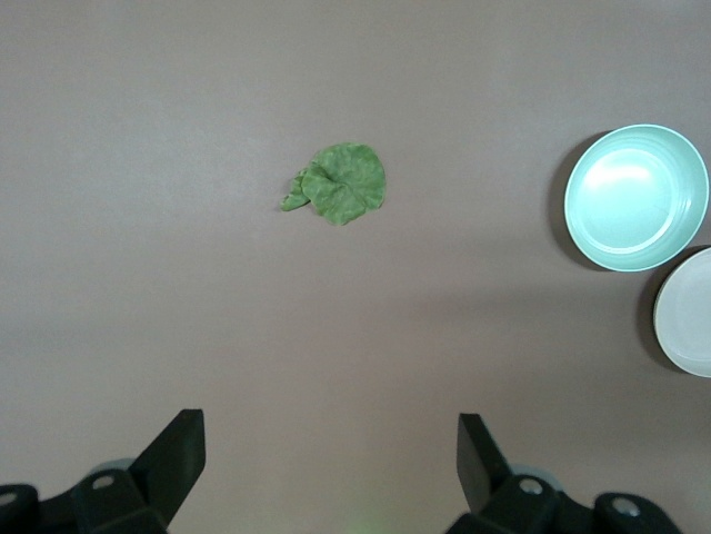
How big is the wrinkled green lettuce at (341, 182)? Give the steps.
True span ~ 11.8 cm
Edges: (300, 171), (384, 194)
Span in the image = sqrt((384 - 300)**2 + (194 - 171)**2) = 87 px
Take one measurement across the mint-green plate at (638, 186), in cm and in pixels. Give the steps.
True span ~ 19.8 cm
Edges: (636, 125), (636, 270)
Span in the image = 270 - 125 = 145 px
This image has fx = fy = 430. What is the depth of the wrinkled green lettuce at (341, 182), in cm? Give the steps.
Distance = focal length * true span / span in the image = 430 * 11.8 / 87 = 58.3 cm
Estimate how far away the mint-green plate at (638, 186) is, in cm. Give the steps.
Distance = focal length * true span / span in the image = 430 * 19.8 / 145 = 58.7 cm
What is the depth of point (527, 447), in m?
0.670
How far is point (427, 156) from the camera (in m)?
0.593
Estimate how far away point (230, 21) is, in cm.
55.9
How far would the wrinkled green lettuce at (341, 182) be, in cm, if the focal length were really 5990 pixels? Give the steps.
Distance = focal length * true span / span in the image = 5990 * 11.8 / 87 = 812.4 cm
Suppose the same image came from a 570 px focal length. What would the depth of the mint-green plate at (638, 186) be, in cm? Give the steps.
Distance = focal length * true span / span in the image = 570 * 19.8 / 145 = 77.8 cm
